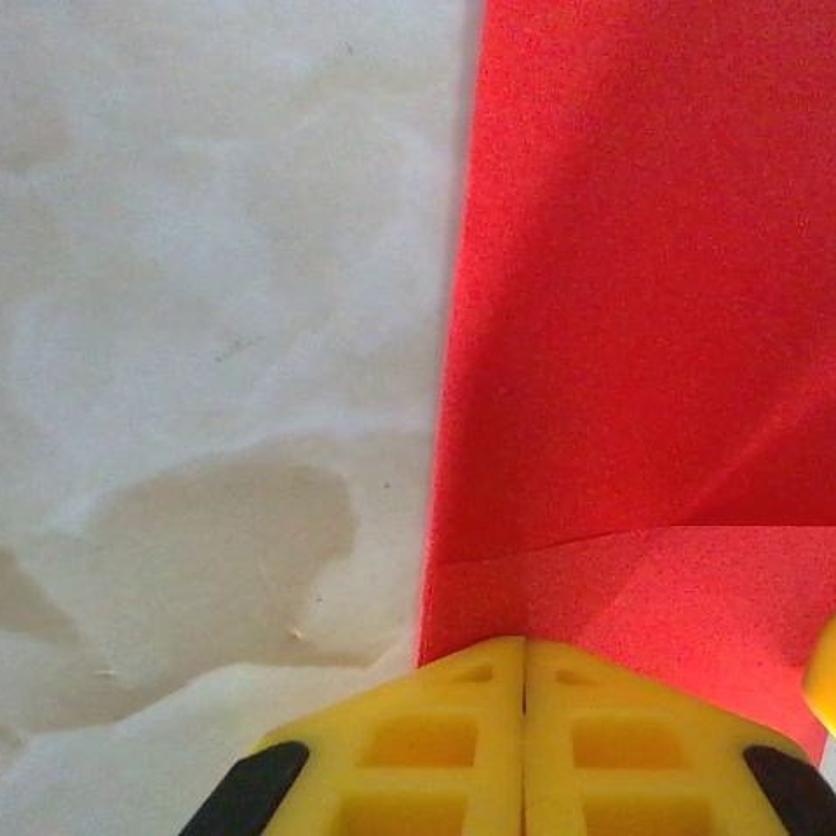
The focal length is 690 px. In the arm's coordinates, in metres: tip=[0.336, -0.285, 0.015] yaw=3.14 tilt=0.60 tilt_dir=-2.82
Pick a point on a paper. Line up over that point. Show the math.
Paper: pixel (721, 316)
Where the gripper would land: (522, 670)
Offset right in the image: about 0.032 m
Offset up in the image: about 0.047 m
Image right, in the arm's axes = (cos(yaw), sin(yaw)) = (cos(3.14), sin(3.14)) = (-1.000, 0.002)
Image up, in the arm's axes = (-sin(yaw), cos(yaw)) = (-0.002, -1.000)
Move = offset right * image right + offset up * image up = 0.032 * (-1.000, 0.002) + 0.047 * (-0.002, -1.000) = (-0.032, -0.047) m
Goal = tip + move = (0.336, -0.285) + (-0.032, -0.047) = (0.304, -0.332) m
Length of the move = sqrt((-0.032)^2 + (-0.047)^2) = 0.057 m
Lined up to begin with (within 0.02 m)? 0.057 >= 0.02, so no
